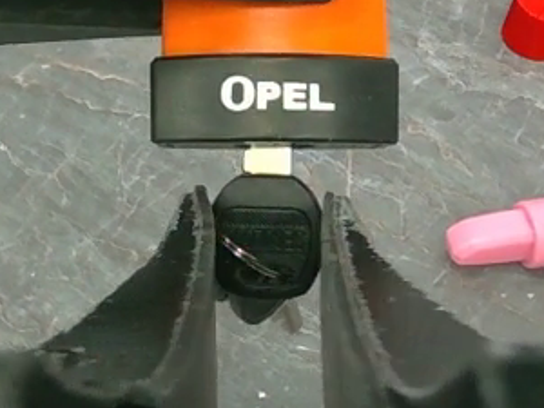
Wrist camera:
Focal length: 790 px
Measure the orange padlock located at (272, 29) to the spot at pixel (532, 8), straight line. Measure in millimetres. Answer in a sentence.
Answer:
The orange padlock located at (272, 29) and the spot at pixel (532, 8) are 345 millimetres apart.
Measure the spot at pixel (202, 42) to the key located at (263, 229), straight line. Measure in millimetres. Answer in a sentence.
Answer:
The spot at pixel (202, 42) and the key located at (263, 229) are 35 millimetres apart.
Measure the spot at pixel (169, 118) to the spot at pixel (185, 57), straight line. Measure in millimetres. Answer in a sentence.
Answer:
The spot at pixel (169, 118) and the spot at pixel (185, 57) are 11 millimetres apart.
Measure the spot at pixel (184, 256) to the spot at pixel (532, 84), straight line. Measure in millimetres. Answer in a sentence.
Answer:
The spot at pixel (184, 256) and the spot at pixel (532, 84) are 383 millimetres apart.
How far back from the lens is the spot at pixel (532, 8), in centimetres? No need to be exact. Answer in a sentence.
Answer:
The range from the camera to the spot at pixel (532, 8) is 44 centimetres.
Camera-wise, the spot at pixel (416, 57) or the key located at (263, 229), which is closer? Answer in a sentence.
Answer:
Of the spot at pixel (416, 57) and the key located at (263, 229), nearest the camera position is the key located at (263, 229).
